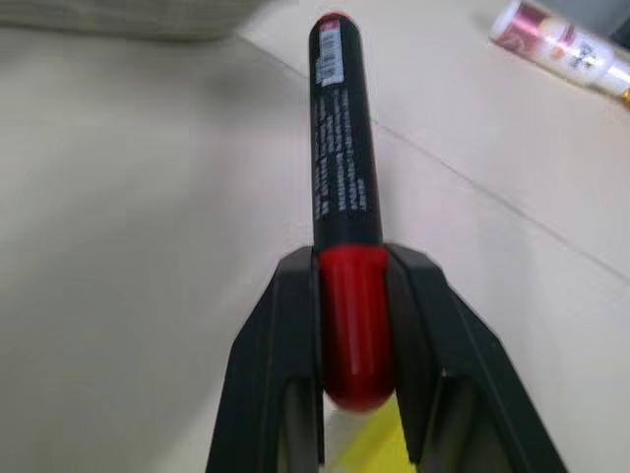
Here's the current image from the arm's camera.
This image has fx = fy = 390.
**Question:** please estimate depth for the red marker near (345, 177)
(A) 96 millimetres (B) 209 millimetres
**Answer:** A

**Question:** Tell me which of pixel (433, 180) and pixel (400, 366) sits nearer to the lens.
(A) pixel (433, 180) (B) pixel (400, 366)
**Answer:** B

**Question:** Range to pixel (389, 376)?
(A) 75 millimetres (B) 37 millimetres
**Answer:** A

**Question:** Give me the range from the camera to pixel (328, 312).
(A) 78 millimetres (B) 146 millimetres (C) 41 millimetres
**Answer:** A

**Question:** I'm trying to tell which is farther from the camera, pixel (474, 209) or pixel (345, 327).
(A) pixel (474, 209) (B) pixel (345, 327)
**Answer:** A

